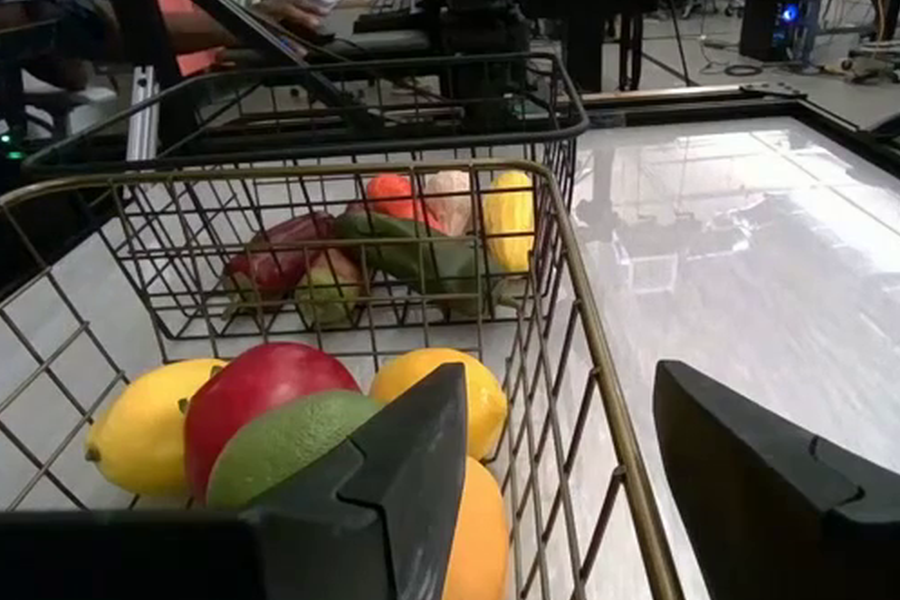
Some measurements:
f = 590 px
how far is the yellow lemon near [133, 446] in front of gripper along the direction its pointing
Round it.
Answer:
3 inches
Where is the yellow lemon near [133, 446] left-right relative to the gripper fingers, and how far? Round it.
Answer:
Left by 6 inches
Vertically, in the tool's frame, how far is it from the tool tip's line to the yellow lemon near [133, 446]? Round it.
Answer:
Down by 3 inches
